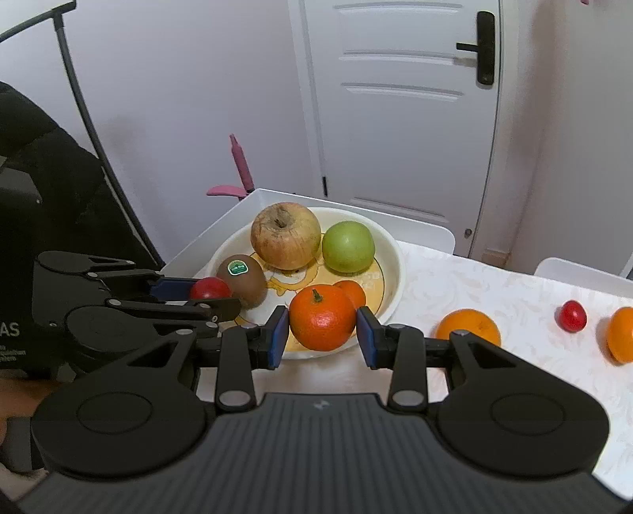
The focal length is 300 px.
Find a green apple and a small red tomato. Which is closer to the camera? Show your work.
Green apple: at (348, 241), depth ≈ 28.2 cm
Small red tomato: at (209, 288), depth ≈ 20.9 cm
Comparison: 20.9 < 28.2
Answer: small red tomato
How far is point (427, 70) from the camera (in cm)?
87.9
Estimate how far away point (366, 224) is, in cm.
32.5
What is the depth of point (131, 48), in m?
0.491
